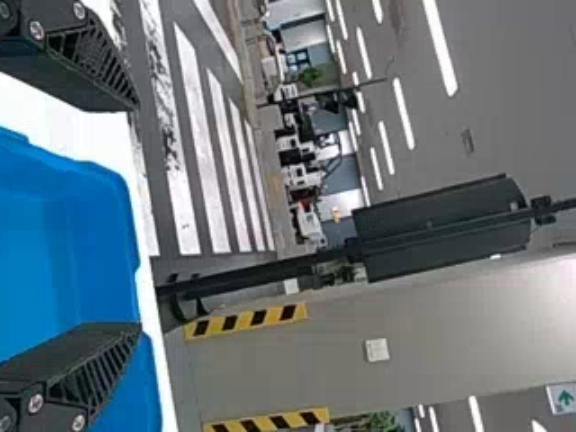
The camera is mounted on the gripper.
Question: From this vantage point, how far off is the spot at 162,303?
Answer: About 2.31 m.

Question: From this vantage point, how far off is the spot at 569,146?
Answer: About 2.62 m.

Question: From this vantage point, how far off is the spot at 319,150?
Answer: About 7.32 m.

